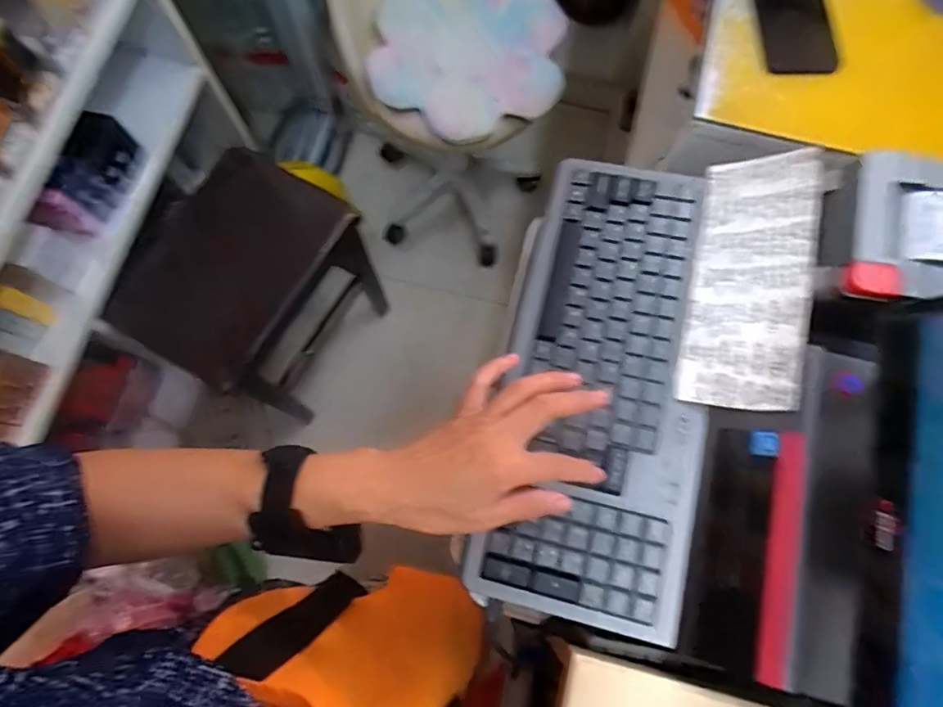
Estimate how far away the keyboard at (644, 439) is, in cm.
45.5
